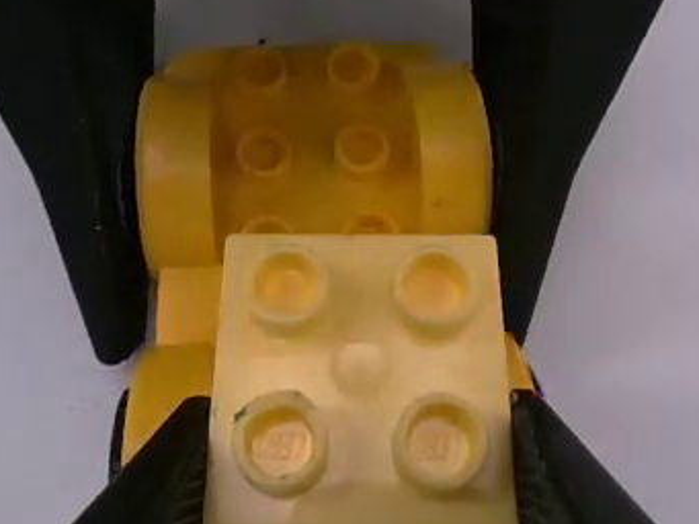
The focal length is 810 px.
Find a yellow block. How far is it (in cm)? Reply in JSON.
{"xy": [361, 484], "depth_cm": 8.0}
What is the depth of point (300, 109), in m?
0.13
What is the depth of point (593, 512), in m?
0.07
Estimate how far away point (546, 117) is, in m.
0.11
